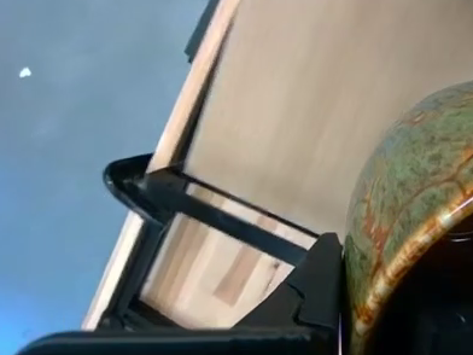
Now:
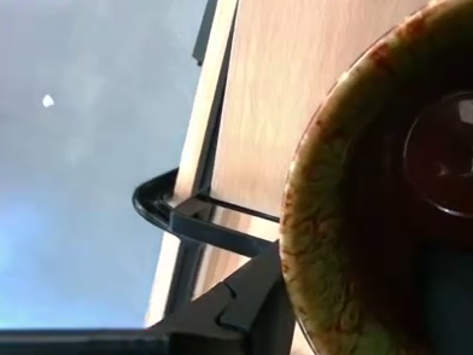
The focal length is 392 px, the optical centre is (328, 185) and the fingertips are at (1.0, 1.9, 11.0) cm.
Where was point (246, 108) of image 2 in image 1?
[232, 99]
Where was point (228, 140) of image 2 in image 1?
[209, 127]
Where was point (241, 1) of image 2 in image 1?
[246, 4]
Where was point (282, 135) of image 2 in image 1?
[258, 133]
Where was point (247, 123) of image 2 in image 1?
[229, 115]
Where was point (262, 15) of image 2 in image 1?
[259, 17]
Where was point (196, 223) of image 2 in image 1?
[170, 192]
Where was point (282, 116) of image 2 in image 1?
[262, 112]
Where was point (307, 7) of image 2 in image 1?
[300, 17]
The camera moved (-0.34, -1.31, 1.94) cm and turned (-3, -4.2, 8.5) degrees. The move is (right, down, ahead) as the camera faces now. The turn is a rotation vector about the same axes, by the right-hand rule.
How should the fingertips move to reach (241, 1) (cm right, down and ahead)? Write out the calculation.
Same point in image 1: (246, 4)
Lens distortion: small
Corrected for the turn = (246, 4) rotated by (3, 4.2, -8.5) degrees = (246, -6)
Disparity in y = -6 − 1 = -7 px, too small to triangulate
Depth by eye ≈ 17.9 cm
Right of the camera = (x − centre x) × depth ÷ focal length = (241 − 328) × 17.9 ÷ 392 = -4.0 cm
Down from the camera = (y − centre y) × depth ÷ focal length = (1 − 185) × 17.9 ÷ 392 = -8.4 cm
Offset = (right, down, depth) − fingertips = (-4.0, -8.4, 17.9) − (1.0, 1.9, 11.0) = (-5.0, -10.3, 6.9) cm
Would the fingertips close on that exact spot? no
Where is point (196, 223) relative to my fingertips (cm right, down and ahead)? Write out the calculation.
Same point in image 1: (170, 192)
Lens distortion: small
Corrected for the turn = (170, 192) rotated by (3, 4.2, -8.5) degrees = (204, 192)
Disparity in y = 192 − 223 = -31 px
Pixels from centre = 192 − 185 = 7 px
Depth = (focal length × move down − pixels from centre × move ahead) ÷ disparity = (392 × (-1.31) − 7 × 1.94) ÷ (-31) = (-513.52 − 13.58) ÷ (-31) = -527.1 ÷ (-31) = 17.0 cm
Right of the camera = (x − centre x) × depth ÷ focal length = (196 − 328) × 17.0 ÷ 392 = -5.7 cm
Down from the camera = (y − centre y) × depth ÷ focal length = (223 − 185) × 17.0 ÷ 392 = 1.6 cm
Offset = (right, down, depth) − fingertips = (-5.7, 1.6, 17.0) − (1.0, 1.9, 11.0) = (-6.7, -0.3, 6.0) cm
Would the fingertips close on that exact spot? no
